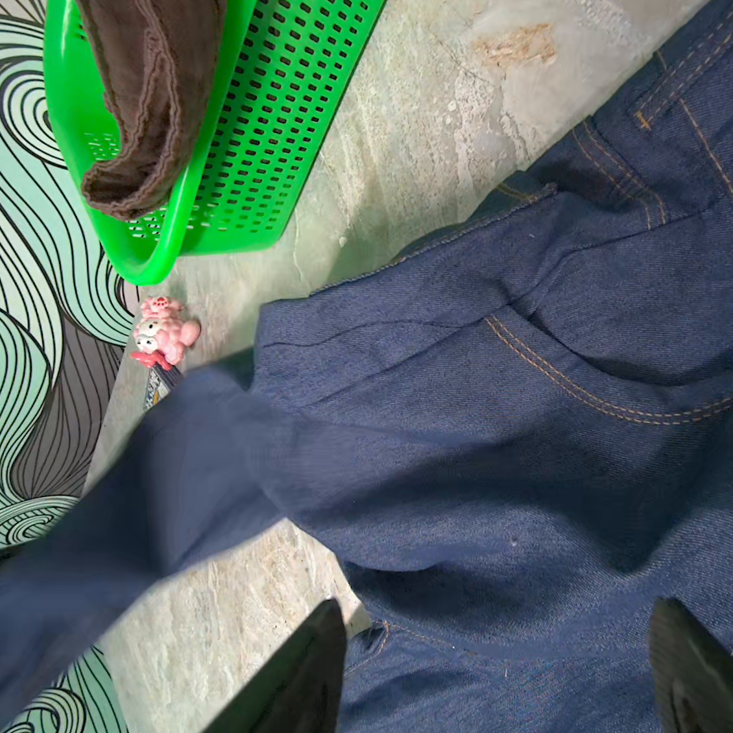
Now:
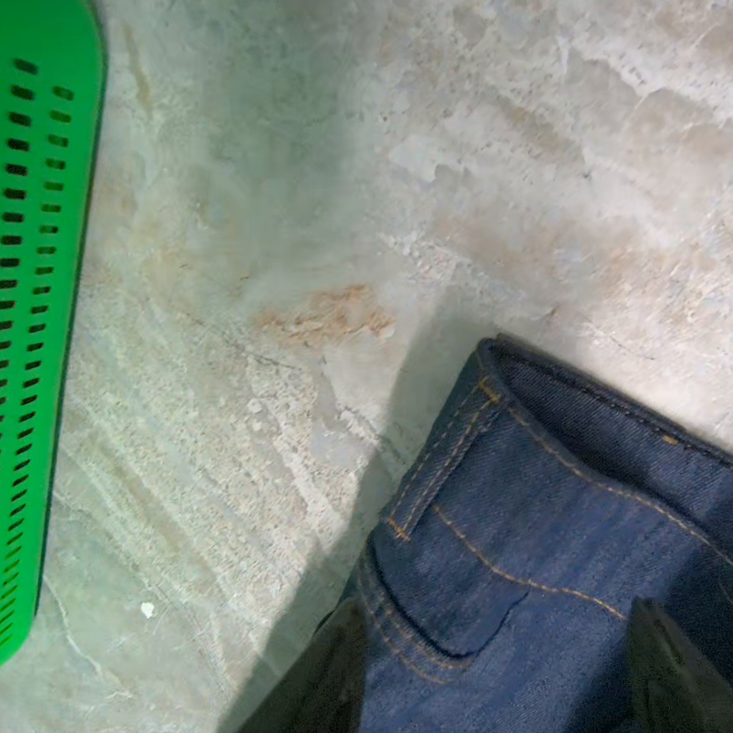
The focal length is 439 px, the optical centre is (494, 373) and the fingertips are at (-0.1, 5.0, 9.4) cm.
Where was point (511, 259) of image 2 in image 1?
[650, 11]
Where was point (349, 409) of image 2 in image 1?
[508, 115]
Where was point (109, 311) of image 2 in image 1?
[393, 30]
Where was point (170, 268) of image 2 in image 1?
[437, 3]
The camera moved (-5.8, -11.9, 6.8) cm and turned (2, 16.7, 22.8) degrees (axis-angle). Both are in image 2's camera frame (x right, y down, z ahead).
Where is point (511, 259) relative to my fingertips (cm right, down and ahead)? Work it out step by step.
In image 1: (650, 11)
Lens distortion: small, but non-square pixels can throw off triangulation
Depth: about 14.3 cm
Right of the camera: about 0.6 cm
Down from the camera: about -3.5 cm
From the fingertips = (right, down, depth) - fingertips = (0.6, -3.5, 14.3) - (-0.1, 5.0, 9.4) = (0.7, -8.5, 4.9) cm
If I closed now, would that point be between the fingertips? no
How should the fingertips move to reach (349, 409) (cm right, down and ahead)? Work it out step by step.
In image 1: (508, 115)
Lens distortion: small, but non-square pixels can throw off triangulation
Depth: about 16.6 cm
Right of the camera = (x - centre x) * depth / focal length = (349 - 494) * 16.6 / 439 = -5.5 cm
Down from the camera = (y - centre y) * depth / focal length = (409 - 373) * 16.6 / 439 = 1.4 cm
From the fingertips = (right, down, depth) - fingertips = (-5.5, 1.4, 16.6) - (-0.1, 5.0, 9.4) = (-5.4, -3.6, 7.2) cm
If I closed now, would that point be between the fingertips? no
